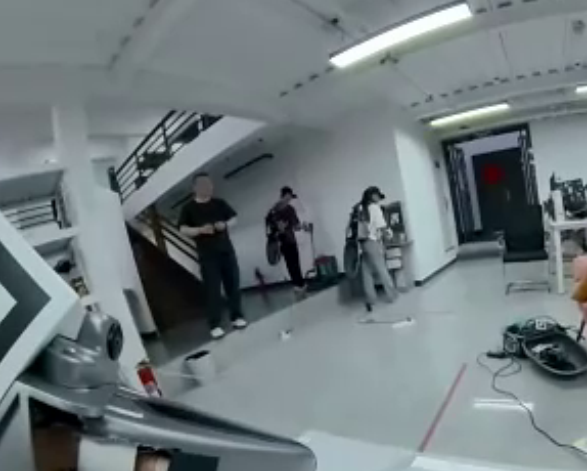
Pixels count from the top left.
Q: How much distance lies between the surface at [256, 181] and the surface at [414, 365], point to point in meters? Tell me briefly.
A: Roughly 4.67 metres in a straight line.
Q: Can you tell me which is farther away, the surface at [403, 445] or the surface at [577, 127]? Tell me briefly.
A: The surface at [577, 127] is deeper.
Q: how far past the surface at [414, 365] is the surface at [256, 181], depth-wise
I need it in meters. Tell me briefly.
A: 4.05 metres more distance.
